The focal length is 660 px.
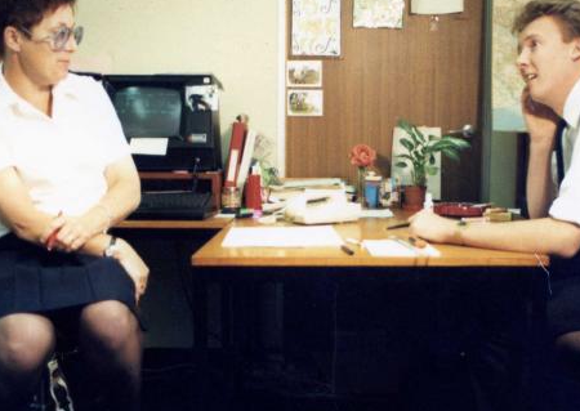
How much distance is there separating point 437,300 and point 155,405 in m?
1.15

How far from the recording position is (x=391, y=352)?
105 inches

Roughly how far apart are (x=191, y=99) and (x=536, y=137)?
1.24 m

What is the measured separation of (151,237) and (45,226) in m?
0.61

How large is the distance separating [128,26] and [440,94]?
4.55ft

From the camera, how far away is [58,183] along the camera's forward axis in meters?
1.75

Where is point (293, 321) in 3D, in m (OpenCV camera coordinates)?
(0.01, 0.50, 2.86)

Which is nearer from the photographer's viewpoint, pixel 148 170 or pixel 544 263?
pixel 544 263

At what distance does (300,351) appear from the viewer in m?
2.84

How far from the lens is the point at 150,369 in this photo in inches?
115

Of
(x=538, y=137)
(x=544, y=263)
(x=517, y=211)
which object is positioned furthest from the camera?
(x=517, y=211)

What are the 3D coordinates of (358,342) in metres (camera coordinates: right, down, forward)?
(0.28, 0.55, 2.66)

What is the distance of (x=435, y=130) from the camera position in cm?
280

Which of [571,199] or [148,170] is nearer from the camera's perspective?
[571,199]

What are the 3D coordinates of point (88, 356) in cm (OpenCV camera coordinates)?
(-49, 37, 165)

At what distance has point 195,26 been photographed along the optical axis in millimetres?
2896

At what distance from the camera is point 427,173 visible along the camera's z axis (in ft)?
8.76

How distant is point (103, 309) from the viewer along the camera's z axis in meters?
1.64

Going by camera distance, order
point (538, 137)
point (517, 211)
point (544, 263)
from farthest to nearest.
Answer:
point (517, 211)
point (538, 137)
point (544, 263)

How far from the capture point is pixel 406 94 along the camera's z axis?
2.85 meters

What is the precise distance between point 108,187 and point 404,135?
135 cm

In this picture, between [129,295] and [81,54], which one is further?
[81,54]

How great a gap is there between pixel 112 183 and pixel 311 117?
1207 millimetres
